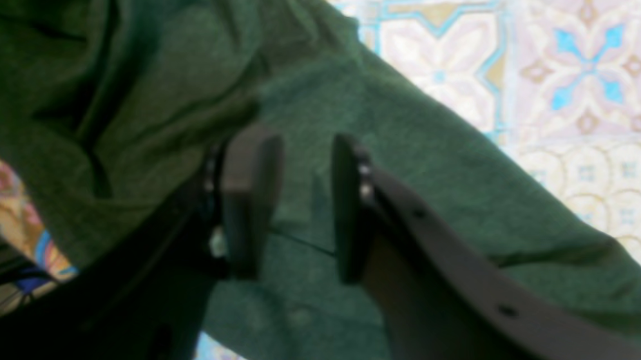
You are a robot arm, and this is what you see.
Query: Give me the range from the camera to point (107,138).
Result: That's 0.167 m.
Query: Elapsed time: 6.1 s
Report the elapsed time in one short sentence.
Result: The elapsed time is 6.1 s.
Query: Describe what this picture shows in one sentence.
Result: A crumpled dark green cloth lies on a surface with a colourful tile-like pattern, with two blurry dark gripper fingers reaching in from the bottom.
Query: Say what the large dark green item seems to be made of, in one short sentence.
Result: It seems to be made of soft fabric.
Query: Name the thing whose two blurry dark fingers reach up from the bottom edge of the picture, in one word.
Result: Gripper
